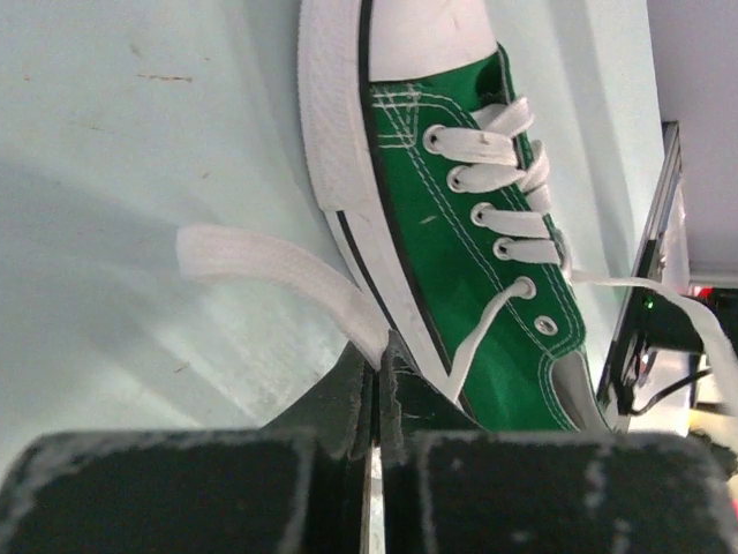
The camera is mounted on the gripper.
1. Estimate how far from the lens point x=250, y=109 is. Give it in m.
Point x=250, y=109 sits about 0.155 metres away.
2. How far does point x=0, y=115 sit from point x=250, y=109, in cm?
Approximately 6.6 centimetres.
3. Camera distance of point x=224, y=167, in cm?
14.9 centimetres, roughly.
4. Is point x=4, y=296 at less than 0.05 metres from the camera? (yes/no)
No
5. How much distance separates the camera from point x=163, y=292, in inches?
I'd estimate 5.4 inches.
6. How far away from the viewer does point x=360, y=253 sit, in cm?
Depth: 17.6 centimetres.
